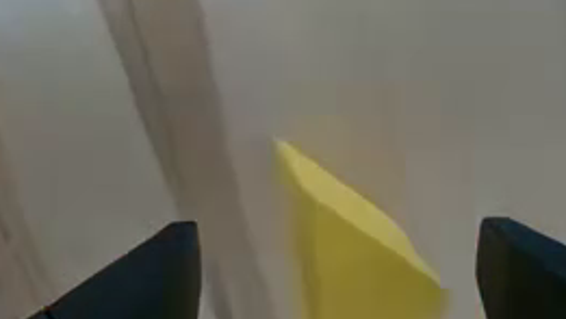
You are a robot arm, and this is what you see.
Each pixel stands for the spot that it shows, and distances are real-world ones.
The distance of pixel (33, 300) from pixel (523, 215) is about 4 inches.
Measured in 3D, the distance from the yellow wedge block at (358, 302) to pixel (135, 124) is 2 inches.
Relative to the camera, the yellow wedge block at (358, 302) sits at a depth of 5 inches.
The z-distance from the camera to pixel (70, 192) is 5 inches.
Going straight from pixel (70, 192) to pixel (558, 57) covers 4 inches.
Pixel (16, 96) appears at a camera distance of 5 inches.
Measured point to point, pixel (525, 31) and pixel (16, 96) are 4 inches apart.
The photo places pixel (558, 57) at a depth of 5 inches.
